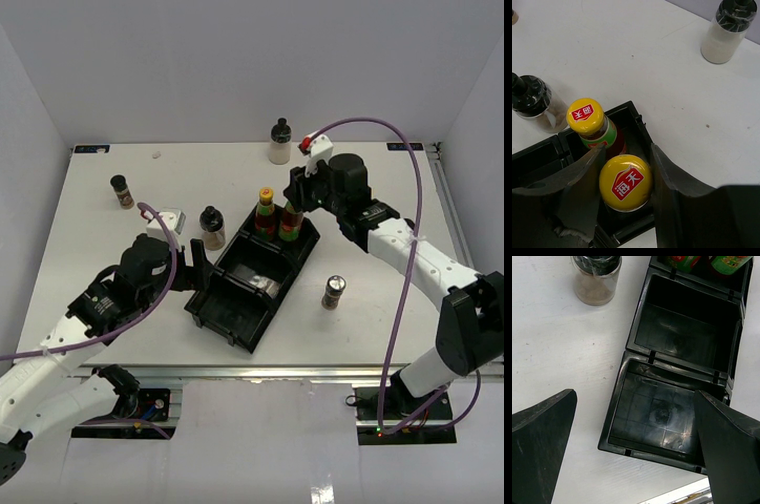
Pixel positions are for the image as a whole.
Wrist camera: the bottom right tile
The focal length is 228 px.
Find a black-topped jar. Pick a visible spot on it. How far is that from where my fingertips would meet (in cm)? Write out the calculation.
Where the fingertips would meet: pixel (633, 395), depth ≈ 14.9 cm
Black-topped jar: pixel (596, 271), depth ≈ 27.1 cm
Ahead = object depth − fingertip depth = 27.1 − 14.9 = 12.2 cm
Right of the fingertips ≈ -4.9 cm
Down from the fingertips ≈ -13.4 cm
Straight-line distance = √(ahead² + right² + down²) = √(12.2² + (-4.9)² + (-13.4)²) = 18.8 cm
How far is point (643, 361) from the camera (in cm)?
27.9
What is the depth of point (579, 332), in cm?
34.7
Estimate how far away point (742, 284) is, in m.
0.371
